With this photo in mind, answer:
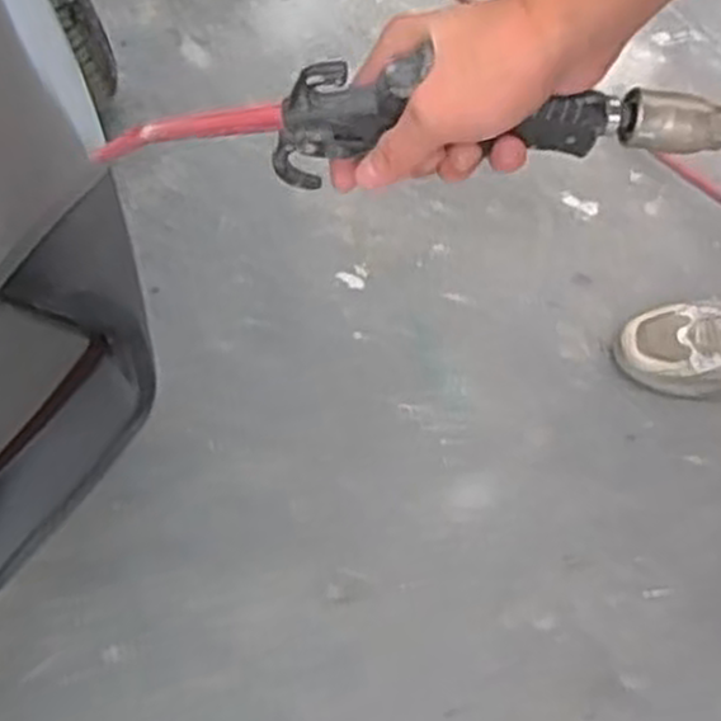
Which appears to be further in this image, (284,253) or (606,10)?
(284,253)

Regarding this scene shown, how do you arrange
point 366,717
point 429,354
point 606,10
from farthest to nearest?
point 429,354 → point 366,717 → point 606,10

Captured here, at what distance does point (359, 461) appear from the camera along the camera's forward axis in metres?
1.131

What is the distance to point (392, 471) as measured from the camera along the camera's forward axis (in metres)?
1.119

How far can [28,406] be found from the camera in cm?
55.0

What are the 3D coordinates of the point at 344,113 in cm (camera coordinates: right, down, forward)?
(-0.7, -11.3, 45.1)

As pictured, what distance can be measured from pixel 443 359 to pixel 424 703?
0.389 metres

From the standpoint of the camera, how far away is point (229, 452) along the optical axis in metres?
1.154

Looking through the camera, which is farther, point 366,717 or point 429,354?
point 429,354

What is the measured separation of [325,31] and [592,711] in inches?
35.94

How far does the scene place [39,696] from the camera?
41.80 inches

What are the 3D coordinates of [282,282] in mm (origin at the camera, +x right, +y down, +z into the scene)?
(-97, -97, 1229)

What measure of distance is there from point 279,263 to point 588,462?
450 millimetres

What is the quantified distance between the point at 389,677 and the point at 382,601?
80 mm

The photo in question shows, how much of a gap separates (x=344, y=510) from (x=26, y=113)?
27.78 inches

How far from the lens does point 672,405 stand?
1.120m

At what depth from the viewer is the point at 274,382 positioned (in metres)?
1.185

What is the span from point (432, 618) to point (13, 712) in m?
0.457

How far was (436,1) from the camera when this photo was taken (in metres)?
1.348

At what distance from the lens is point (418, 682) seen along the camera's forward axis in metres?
1.049

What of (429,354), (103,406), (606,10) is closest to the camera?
(606,10)

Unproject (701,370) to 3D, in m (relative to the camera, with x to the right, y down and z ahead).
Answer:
(0.376, 0.011, 1.077)

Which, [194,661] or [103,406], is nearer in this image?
[103,406]
